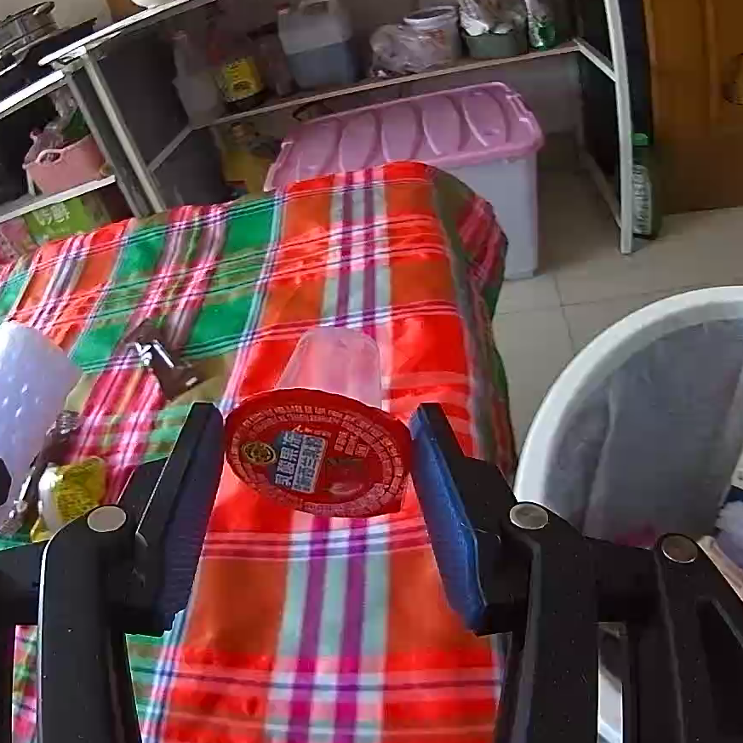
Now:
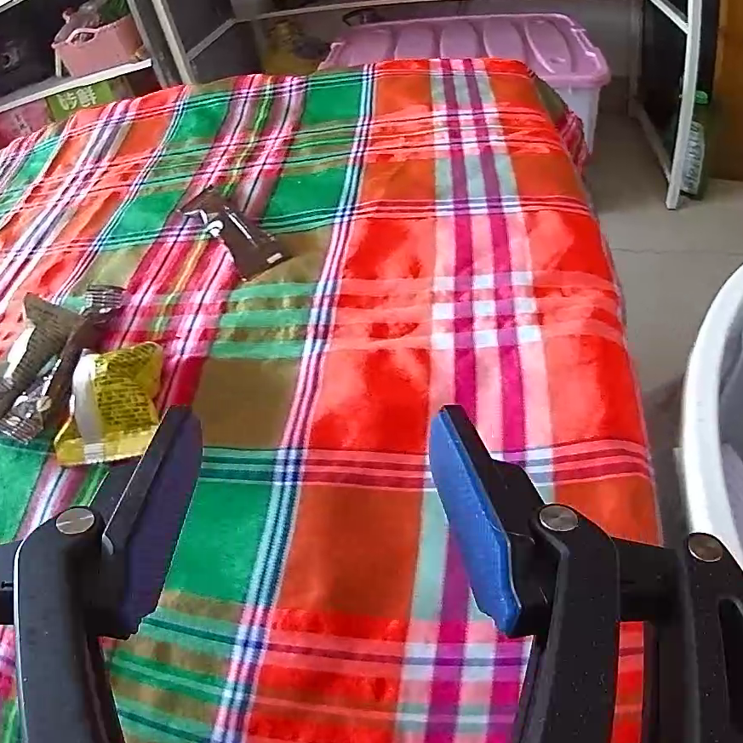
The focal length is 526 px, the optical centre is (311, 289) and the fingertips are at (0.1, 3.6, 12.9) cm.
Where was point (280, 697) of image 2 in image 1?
[186, 712]
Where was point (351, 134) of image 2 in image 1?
[261, 260]
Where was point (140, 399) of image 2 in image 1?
[88, 500]
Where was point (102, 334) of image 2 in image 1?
[64, 450]
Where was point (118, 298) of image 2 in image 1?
[75, 420]
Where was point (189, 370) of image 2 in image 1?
[126, 477]
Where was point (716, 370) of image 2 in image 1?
[551, 449]
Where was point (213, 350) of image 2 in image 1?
[143, 460]
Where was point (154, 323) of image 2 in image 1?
[102, 440]
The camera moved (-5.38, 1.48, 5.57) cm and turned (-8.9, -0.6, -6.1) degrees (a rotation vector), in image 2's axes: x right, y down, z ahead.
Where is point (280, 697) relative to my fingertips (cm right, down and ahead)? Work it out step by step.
In image 1: (186, 712)
Lens distortion: too large to triangulate
Depth ≈ 11.7 cm
Right of the camera ≈ -0.9 cm
Down from the camera ≈ 11.7 cm
Offset = (right, down, depth) - fingertips = (-0.9, 11.7, 11.7) - (0.1, 3.6, 12.9) = (-1.0, 8.1, -1.2) cm
Between the fingers? no
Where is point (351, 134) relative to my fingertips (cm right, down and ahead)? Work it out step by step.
In image 1: (261, 260)
Lens distortion: small
With the camera's turn undone = (261, 260) rotated by (8.9, 0.6, 6.1) degrees = (273, 172)
Shift in x = 273 - 351 = -78 px
Pixels from centre = 273 - 311 = -38 px
Depth = (focal length * move right - pixels from centre * move ahead) / shift = (526 * (-5.38) - (-38) * 5.57) / (-78) = (-2829.88 - (-211.66)) / (-78) = -2618.22 / (-78) = 33.6 cm
Right of the camera ≈ 2.7 cm
Down from the camera ≈ -10.2 cm
Offset = (right, down, depth) - fingertips = (2.7, -10.2, 33.6) - (0.1, 3.6, 12.9) = (2.6, -13.8, 20.7) cm
Between the fingers? no
